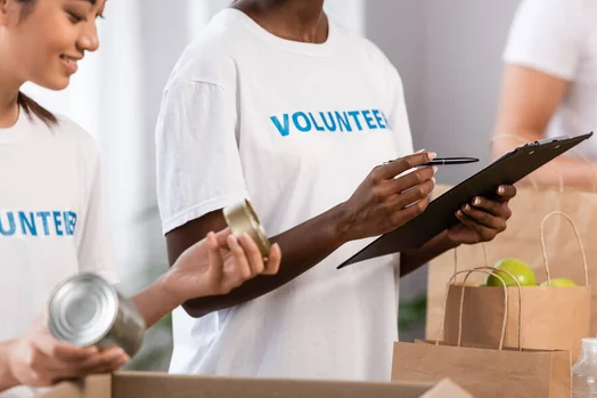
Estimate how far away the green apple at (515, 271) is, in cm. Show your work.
Opposite edges: (485, 281), (536, 281)
True size ≈ 7.7 cm
Size in pixels = 536 − 485 = 51 px
Focal length ≈ 1840 px
Distance = focal length × true size / size in pixels = 1840 × 7.7 / 51 = 277.8 cm
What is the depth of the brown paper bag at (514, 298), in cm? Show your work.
Opposite edges: (554, 210), (554, 350)
True size ≈ 20.3 cm
Size in pixels = 350 − 210 = 140 px
Distance = focal length × true size / size in pixels = 1840 × 20.3 / 140 = 266.8 cm
